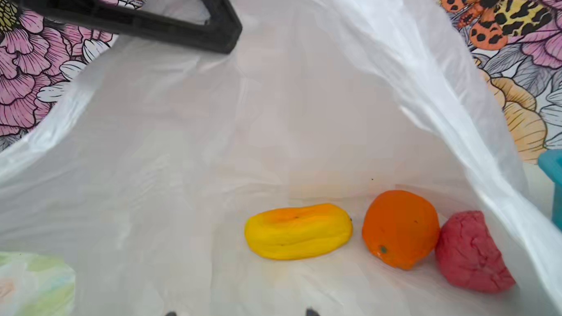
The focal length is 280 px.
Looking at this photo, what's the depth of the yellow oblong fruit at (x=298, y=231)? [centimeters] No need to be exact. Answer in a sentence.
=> The range from the camera to the yellow oblong fruit at (x=298, y=231) is 31cm.
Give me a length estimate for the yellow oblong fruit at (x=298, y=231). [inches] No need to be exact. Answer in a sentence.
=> The estimated length of the yellow oblong fruit at (x=298, y=231) is 5in.
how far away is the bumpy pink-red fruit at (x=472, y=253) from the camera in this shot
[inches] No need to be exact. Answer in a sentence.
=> The z-distance from the camera to the bumpy pink-red fruit at (x=472, y=253) is 10in.
